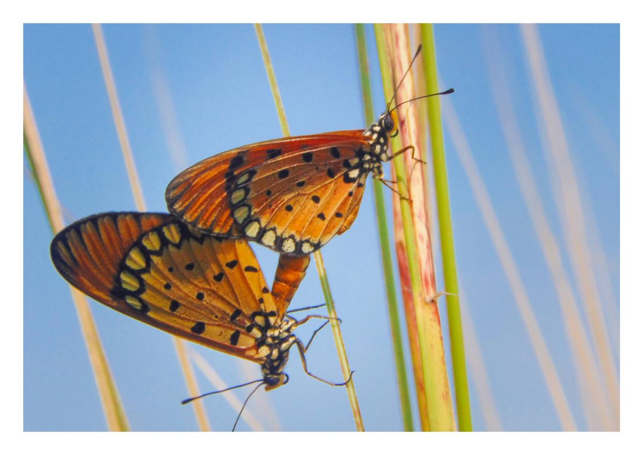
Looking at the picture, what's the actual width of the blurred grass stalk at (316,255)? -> 0.1 centimetres.
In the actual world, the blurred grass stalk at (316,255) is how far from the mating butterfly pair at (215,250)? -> 1.4 centimetres.
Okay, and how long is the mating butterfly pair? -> 5.7 centimetres.
